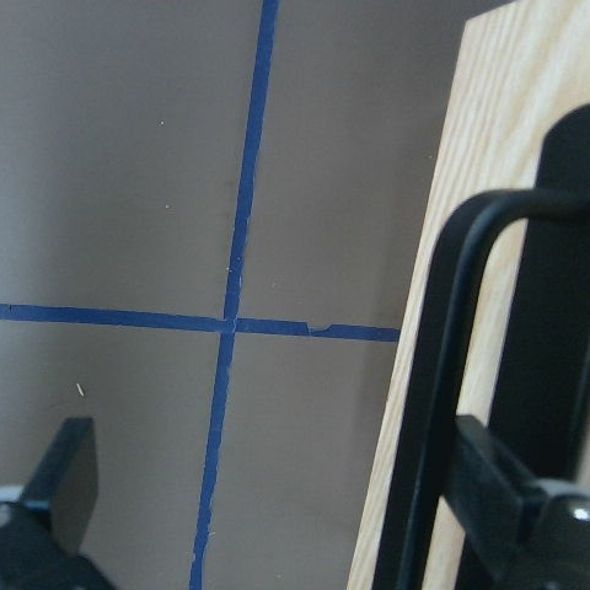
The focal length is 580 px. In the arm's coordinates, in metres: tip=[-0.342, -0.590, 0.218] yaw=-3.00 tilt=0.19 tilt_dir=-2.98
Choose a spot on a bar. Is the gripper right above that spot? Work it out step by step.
Bar: at (444, 370)
Going straight down, the gripper lands at: (186, 288)
Offset right in the image ≈ 0.034 m
Offset up in the image ≈ 0.025 m, ignoring height (the point only appears below the landing spot because of the viewpoint)
Image right, in the arm's axes = (cos(yaw), sin(yaw)) = (cos(-3.00), sin(-3.00)) = (-0.990, -0.141)
Image up, in the arm's axes = (-sin(yaw), cos(yaw)) = (0.141, -0.990)
Move = offset right × image right + offset up × image up = 0.034 × (-0.990, -0.141) + 0.025 × (0.141, -0.990) = (-0.030, -0.030) m
Goal = tip + move = (-0.342, -0.590) + (-0.030, -0.030) = (-0.372, -0.620) m
Distance to move = √((-0.030)² + (-0.030)²) = 0.042 m
Lined up (within 0.02 m)? 0.042 ≥ 0.02, so no
